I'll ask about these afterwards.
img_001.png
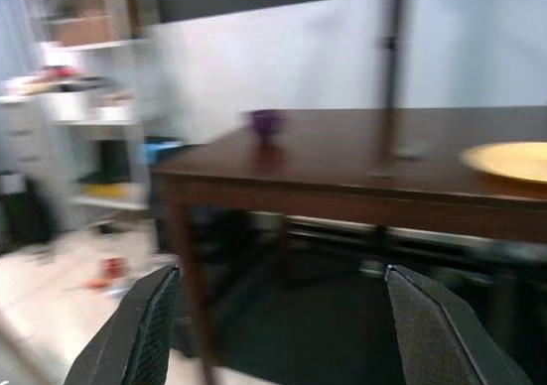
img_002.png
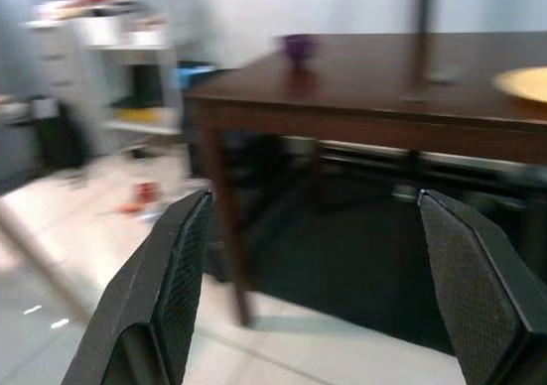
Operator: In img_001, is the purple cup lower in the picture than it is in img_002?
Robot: yes
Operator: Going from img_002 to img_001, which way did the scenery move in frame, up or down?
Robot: down
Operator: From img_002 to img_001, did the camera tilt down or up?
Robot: up
